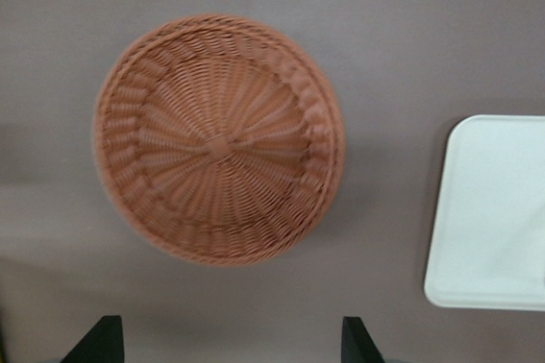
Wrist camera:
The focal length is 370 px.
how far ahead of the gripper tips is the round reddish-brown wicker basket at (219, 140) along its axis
0.329 m

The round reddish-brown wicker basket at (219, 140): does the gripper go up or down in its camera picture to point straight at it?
Up

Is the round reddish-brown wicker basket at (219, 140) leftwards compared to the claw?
Yep

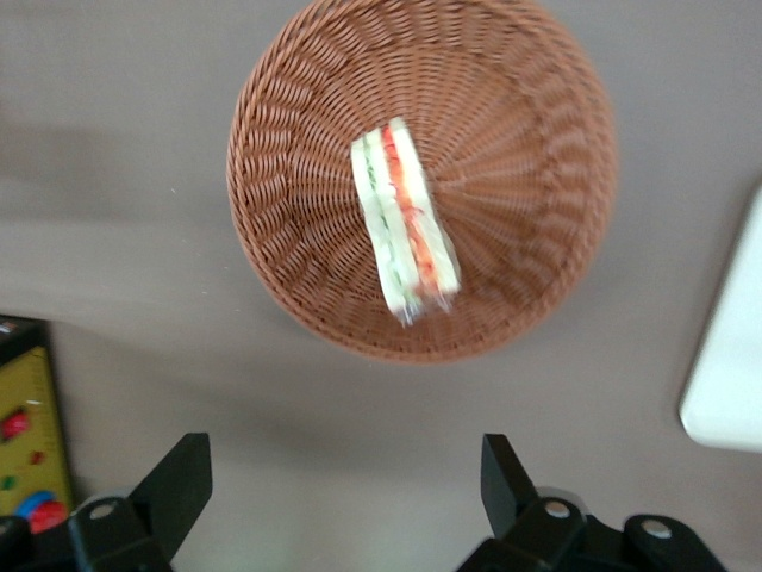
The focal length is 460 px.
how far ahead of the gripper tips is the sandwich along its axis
0.171 m

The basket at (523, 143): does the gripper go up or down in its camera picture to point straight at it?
Up

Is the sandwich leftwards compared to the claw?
Nope

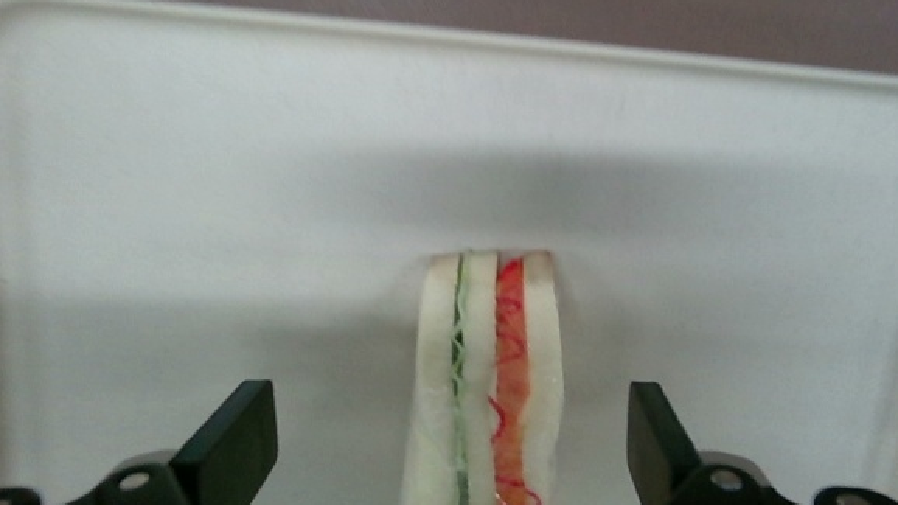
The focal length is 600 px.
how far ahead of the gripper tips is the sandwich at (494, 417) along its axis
0.021 m

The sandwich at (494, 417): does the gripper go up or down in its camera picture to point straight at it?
Down

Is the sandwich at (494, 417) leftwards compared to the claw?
Nope

